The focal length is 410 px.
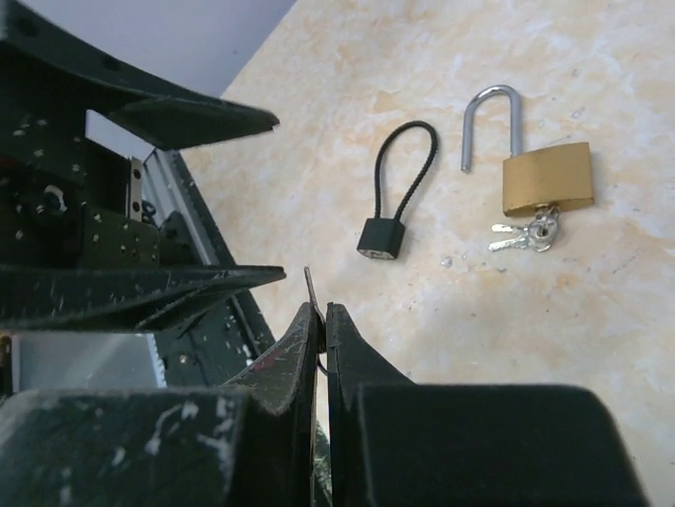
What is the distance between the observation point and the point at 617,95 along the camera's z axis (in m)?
0.29

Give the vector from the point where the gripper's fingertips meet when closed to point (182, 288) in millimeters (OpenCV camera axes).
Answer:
(-65, -6, 35)

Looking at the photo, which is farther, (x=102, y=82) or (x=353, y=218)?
(x=353, y=218)

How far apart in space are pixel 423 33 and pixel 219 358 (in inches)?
15.87

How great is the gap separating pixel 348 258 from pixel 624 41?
269 mm

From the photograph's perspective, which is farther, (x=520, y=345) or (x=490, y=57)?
(x=490, y=57)

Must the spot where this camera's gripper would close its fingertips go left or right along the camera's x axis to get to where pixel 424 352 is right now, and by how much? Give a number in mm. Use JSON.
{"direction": "right", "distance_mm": 68}

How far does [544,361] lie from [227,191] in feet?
1.40

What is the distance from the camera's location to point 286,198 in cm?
46.7

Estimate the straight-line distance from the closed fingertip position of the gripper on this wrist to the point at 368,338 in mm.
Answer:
196

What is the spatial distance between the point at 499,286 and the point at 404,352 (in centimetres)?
8.5

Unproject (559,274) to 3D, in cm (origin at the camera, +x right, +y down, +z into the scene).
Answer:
(14.6, 1.1, 27.0)

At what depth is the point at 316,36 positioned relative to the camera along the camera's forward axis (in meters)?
0.56

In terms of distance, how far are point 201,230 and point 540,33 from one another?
0.44 meters

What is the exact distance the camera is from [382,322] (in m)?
0.34

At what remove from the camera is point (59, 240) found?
190 millimetres

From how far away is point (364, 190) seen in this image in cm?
40.0

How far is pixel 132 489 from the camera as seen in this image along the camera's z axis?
0.097ft

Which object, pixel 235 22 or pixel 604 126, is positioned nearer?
pixel 604 126

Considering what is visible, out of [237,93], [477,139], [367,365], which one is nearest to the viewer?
[367,365]

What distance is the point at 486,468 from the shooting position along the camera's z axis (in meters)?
0.03

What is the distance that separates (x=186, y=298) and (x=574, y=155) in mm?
262

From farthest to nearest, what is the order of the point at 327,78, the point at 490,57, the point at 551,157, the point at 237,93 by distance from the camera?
the point at 237,93 → the point at 327,78 → the point at 490,57 → the point at 551,157

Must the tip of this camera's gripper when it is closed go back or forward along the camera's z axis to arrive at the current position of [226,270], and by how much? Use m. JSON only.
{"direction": "forward", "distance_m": 0.042}

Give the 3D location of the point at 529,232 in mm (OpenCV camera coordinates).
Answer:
(132, -16, 282)

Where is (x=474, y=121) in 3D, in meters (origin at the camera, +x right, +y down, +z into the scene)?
(0.118, -0.116, 0.355)

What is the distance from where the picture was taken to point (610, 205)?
10.50 inches
